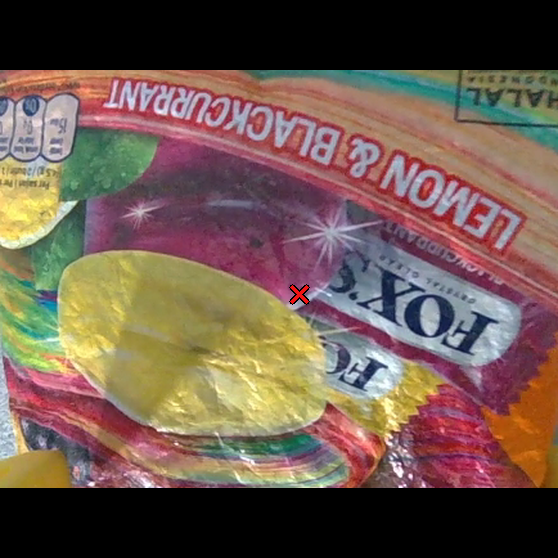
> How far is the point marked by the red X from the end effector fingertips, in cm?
3.8
